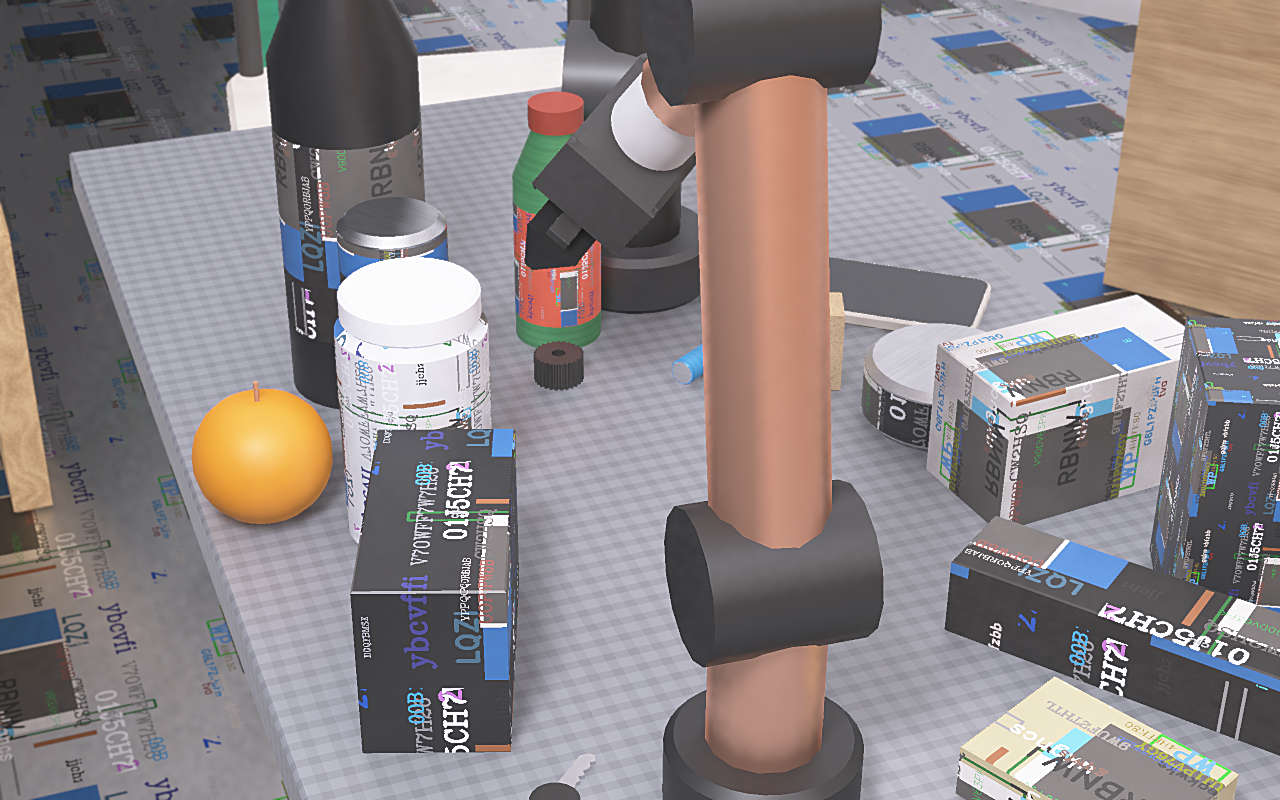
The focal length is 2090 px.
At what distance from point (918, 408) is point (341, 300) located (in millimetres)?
307

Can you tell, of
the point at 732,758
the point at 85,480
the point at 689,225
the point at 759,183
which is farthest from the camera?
the point at 85,480

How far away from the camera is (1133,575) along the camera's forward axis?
0.917 metres

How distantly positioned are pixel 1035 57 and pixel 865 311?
103.75 inches

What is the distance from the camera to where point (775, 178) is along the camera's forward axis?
71.0 centimetres

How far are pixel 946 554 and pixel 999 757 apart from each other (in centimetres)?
18.1

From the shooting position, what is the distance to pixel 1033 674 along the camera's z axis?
36.15 inches

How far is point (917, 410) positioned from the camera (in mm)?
1064

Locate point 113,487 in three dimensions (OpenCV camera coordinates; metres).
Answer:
(-0.624, 0.104, 2.471)

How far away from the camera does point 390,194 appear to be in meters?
1.055

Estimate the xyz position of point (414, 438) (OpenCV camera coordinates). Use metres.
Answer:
(-0.100, 0.017, 0.928)

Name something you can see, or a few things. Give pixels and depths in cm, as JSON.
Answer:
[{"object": "box", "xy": [437, 592], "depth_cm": 82.8}]

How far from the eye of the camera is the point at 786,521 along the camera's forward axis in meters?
0.755

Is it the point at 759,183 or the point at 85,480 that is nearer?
the point at 759,183

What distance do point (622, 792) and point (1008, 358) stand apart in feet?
1.004

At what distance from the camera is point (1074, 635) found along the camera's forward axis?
905 mm

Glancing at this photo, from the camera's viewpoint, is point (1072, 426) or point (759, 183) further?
point (1072, 426)

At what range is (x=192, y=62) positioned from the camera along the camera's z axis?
365.4 cm
